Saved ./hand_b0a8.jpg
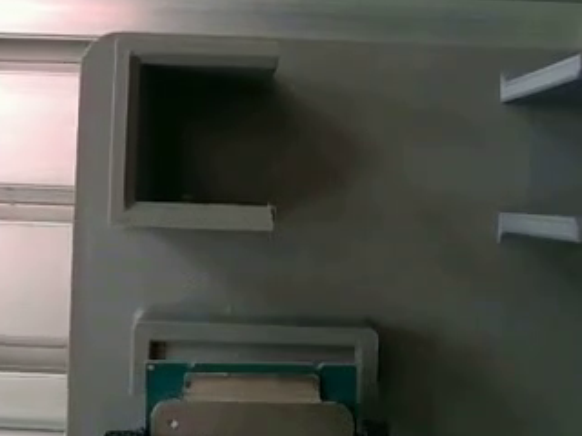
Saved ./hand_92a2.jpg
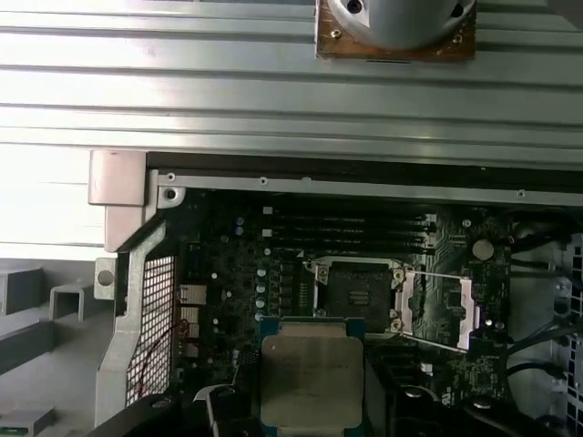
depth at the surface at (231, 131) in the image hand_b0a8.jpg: 18 cm
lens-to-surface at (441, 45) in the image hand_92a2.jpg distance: 35 cm
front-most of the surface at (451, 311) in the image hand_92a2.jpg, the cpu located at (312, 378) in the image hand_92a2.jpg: the cpu located at (312, 378) in the image hand_92a2.jpg
